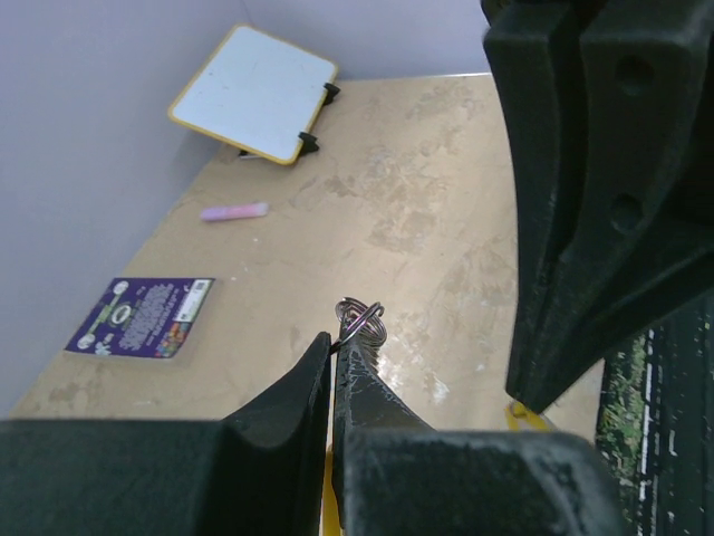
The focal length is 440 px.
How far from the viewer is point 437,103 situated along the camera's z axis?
0.725 m

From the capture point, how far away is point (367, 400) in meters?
0.092

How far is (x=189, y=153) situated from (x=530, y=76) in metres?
0.805

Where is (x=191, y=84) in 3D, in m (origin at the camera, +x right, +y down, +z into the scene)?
(-0.284, -0.311, 0.714)

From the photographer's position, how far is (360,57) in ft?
2.833

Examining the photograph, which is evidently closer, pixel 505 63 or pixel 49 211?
pixel 505 63

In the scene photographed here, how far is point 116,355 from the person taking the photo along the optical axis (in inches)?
22.12

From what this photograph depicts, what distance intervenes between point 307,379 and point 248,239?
0.582m

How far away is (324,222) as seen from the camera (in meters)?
0.632

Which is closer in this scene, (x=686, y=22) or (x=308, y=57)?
(x=686, y=22)

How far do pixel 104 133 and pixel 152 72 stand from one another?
0.140 m

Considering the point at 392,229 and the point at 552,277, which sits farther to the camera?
the point at 392,229

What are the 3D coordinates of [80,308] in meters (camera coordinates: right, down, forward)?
(-0.437, 0.057, 0.666)

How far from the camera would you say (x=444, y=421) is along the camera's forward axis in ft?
1.370

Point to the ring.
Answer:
[358,319]

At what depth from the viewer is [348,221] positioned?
0.618 metres

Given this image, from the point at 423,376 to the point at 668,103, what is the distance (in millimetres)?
394

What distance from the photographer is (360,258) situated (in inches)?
22.49
